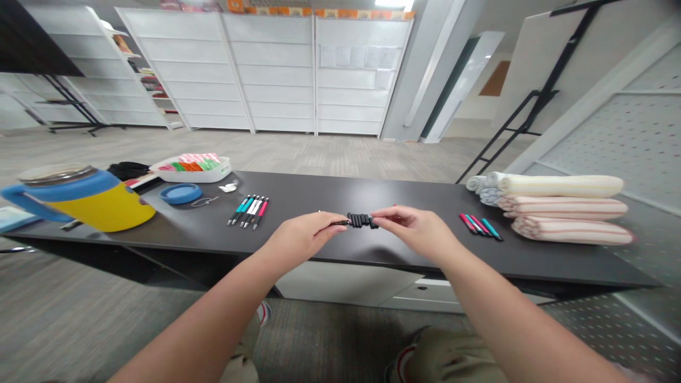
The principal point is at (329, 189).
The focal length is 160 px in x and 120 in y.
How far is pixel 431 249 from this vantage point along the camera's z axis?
239 mm

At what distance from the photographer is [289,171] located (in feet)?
6.001

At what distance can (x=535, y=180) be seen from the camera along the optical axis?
40.4 centimetres

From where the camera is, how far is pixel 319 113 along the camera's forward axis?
2724 mm

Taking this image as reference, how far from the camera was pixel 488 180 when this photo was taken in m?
0.507

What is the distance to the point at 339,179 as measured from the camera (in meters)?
1.975

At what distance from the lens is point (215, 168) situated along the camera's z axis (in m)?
0.540

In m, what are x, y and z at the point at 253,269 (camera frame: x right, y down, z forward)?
(-0.103, 0.143, 0.222)

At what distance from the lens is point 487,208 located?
506 millimetres

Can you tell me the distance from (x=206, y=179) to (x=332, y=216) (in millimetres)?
512

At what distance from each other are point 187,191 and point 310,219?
0.455 meters

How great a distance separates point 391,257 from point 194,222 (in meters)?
0.475

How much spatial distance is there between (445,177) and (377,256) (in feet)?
6.447

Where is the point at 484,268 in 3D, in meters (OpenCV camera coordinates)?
(0.201, 0.135, 0.213)

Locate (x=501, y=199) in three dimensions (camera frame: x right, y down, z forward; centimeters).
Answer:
(46.6, 3.8, 44.4)

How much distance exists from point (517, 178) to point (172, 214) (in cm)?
89.7

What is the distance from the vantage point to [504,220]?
457 mm
